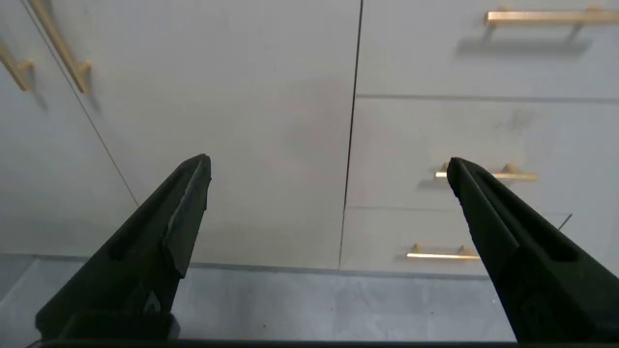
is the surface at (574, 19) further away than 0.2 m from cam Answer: Yes.
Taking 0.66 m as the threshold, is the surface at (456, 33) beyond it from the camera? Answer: No.
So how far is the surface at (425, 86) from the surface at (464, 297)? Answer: About 0.563 m.
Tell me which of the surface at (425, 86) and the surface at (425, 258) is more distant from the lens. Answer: The surface at (425, 258).
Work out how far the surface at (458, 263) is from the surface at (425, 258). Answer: About 0.083 m.
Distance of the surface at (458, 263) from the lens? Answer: About 0.729 m.
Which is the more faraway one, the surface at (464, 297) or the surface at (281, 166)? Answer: The surface at (464, 297).
